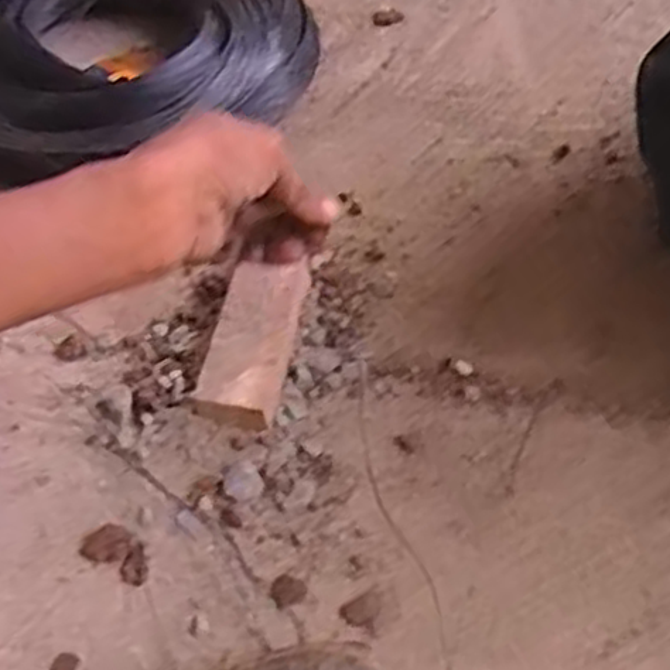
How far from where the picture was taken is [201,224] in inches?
16.53

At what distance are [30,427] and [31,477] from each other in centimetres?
4.1

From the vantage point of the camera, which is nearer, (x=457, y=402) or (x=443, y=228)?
(x=457, y=402)

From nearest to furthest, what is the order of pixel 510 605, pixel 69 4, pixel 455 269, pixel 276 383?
pixel 510 605 < pixel 276 383 < pixel 455 269 < pixel 69 4

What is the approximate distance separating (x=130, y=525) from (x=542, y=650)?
273 millimetres

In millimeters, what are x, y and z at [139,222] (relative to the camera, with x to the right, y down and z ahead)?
(-82, -47, 400)

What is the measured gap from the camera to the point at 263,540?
639 mm

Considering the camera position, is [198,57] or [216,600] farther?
[198,57]

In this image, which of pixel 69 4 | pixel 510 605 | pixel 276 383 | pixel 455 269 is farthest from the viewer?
pixel 69 4

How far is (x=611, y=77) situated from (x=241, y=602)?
576 mm

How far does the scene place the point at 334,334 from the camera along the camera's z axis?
0.725 meters

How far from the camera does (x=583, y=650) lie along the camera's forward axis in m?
0.595

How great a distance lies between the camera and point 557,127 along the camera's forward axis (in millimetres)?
844

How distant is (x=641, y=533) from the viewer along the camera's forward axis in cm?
63.5

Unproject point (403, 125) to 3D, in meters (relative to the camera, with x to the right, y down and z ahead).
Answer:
(0.062, -0.189, 0.855)

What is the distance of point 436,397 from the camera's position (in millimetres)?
700

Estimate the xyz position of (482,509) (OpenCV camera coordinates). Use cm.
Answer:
(9.8, 11.5, 65.1)

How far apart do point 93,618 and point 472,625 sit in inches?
9.30

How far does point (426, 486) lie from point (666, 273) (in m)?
0.249

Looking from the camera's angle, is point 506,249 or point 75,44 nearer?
point 506,249

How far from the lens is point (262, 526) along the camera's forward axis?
64.3 cm

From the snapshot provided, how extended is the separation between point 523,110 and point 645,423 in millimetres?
318

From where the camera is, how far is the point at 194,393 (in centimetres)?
67.5
